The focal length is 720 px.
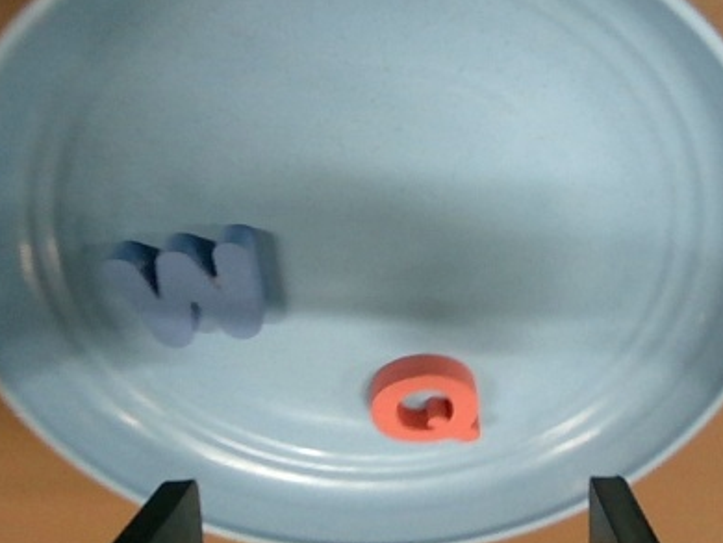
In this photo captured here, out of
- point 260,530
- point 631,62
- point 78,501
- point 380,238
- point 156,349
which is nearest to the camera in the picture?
point 631,62

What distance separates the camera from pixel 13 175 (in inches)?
6.56

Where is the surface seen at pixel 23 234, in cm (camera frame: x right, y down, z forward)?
(-7.9, -0.9, 17.9)

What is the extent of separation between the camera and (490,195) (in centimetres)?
17.8

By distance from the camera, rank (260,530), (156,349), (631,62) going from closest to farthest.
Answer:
(631,62) < (156,349) < (260,530)

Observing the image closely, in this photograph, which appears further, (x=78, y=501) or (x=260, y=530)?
(x=78, y=501)

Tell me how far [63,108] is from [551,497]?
175mm

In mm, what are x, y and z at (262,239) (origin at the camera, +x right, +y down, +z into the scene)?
(-25, -8, 188)

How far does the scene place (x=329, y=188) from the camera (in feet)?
0.586

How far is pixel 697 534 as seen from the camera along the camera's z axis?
268mm

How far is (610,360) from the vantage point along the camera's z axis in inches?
8.15

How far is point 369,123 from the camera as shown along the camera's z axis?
16.7 centimetres

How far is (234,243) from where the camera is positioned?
7.10 inches

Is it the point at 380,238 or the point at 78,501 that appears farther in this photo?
the point at 78,501

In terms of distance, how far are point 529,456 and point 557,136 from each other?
0.359ft

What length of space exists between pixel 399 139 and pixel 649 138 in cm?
6.0

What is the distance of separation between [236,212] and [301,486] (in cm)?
9.9

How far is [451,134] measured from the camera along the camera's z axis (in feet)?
0.552

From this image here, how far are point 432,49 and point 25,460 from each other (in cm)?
19.0

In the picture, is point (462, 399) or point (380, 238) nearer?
point (380, 238)

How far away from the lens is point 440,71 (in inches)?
6.25

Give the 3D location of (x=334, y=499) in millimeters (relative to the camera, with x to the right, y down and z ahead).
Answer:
(-8, 73, 236)

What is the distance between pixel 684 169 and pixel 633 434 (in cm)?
8.5
